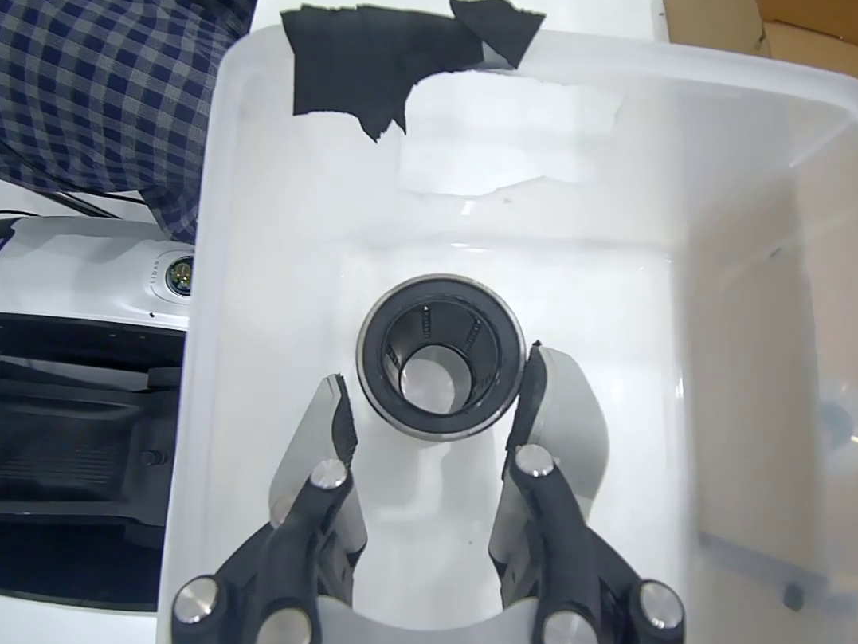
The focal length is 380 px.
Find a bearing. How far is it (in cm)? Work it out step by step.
Pixel: (497, 347)
Edges: (355, 358), (524, 358)
Size in pixels = 524 - 355 = 169 px
Real size ≈ 4.9 cm
Distance from the camera = focal length * real size / size in pixels = 380 * 4.9 / 169 = 11.0 cm
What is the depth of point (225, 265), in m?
0.092
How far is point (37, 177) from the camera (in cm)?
32.5
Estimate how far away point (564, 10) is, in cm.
20.9
